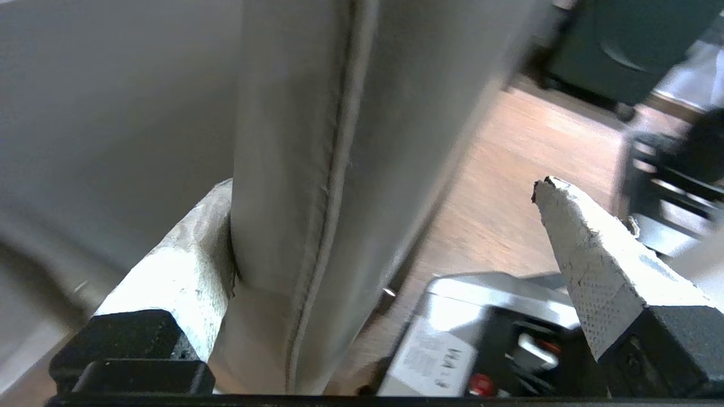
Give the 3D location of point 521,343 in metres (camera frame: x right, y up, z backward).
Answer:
(0.256, -0.221, -0.594)

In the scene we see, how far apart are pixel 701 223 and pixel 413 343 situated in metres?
0.430

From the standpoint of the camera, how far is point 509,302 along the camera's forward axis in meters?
0.623

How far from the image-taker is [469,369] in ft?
1.767

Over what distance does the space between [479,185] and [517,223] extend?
0.157 metres

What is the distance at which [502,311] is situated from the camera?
61.6cm

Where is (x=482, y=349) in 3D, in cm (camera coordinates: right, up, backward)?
(18.2, -21.8, -56.4)

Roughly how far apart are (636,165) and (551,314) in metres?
0.269

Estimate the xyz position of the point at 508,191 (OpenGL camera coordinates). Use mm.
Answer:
(438, 51, -1114)

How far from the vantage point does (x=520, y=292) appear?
636 mm

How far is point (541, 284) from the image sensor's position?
650mm

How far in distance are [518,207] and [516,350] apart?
60.9 cm

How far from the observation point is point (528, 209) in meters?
1.089

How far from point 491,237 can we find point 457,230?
0.098 meters

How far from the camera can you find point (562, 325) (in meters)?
0.600

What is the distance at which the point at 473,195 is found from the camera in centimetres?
110.9

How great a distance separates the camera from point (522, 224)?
106.0 centimetres
